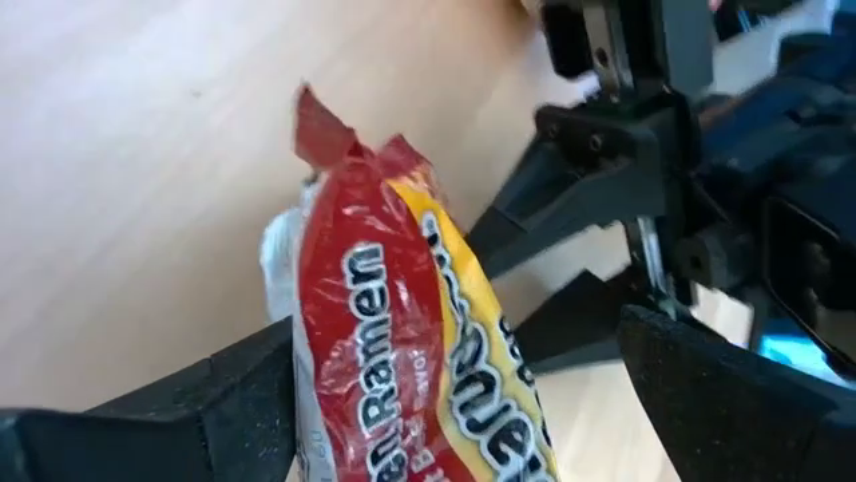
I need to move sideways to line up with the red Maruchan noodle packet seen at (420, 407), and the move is 12 millimeters to the left.
